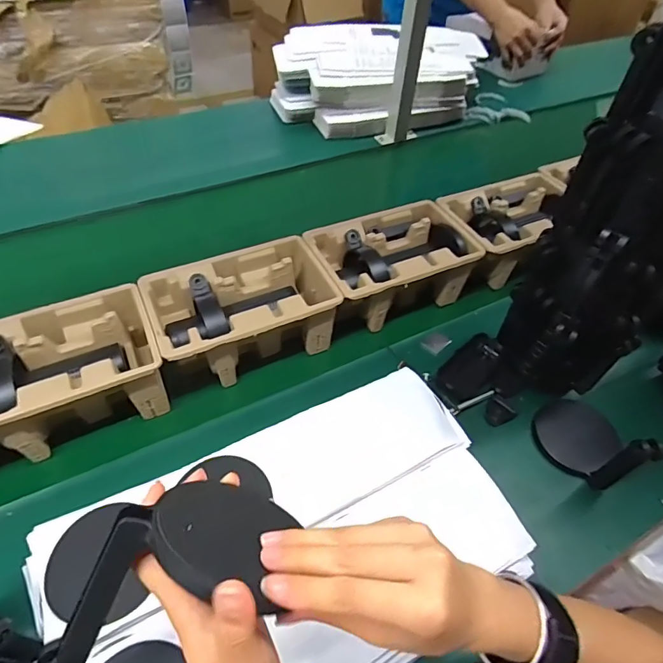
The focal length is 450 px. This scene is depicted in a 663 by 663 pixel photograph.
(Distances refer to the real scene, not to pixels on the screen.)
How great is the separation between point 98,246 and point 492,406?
3.028 ft

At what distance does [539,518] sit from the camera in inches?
20.57

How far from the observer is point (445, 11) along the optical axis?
1299 mm

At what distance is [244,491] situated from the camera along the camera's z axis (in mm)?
429

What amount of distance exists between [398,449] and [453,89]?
931mm

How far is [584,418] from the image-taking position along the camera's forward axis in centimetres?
57.4

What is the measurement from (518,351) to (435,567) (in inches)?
16.19

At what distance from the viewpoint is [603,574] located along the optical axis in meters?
0.759

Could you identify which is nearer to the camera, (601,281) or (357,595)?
(357,595)

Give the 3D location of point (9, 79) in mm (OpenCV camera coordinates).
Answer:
(-1142, -893, 1605)

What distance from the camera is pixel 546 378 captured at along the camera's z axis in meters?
0.576

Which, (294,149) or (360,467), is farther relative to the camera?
(294,149)

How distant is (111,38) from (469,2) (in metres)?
1.303

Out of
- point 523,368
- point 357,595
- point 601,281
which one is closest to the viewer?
point 357,595

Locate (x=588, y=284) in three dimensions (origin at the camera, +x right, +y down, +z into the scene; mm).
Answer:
(255, -47, 449)

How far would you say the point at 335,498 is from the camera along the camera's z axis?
44.4 cm

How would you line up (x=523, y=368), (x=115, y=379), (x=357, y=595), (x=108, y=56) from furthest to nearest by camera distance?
(x=108, y=56) → (x=523, y=368) → (x=115, y=379) → (x=357, y=595)

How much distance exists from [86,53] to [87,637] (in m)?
2.059

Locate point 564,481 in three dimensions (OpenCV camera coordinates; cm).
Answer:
(27.1, 17.4, 52.6)

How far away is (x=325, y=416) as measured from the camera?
19.66 inches

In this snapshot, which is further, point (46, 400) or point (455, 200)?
point (455, 200)

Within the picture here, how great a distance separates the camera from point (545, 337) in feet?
1.732

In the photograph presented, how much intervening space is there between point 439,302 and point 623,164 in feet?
1.139
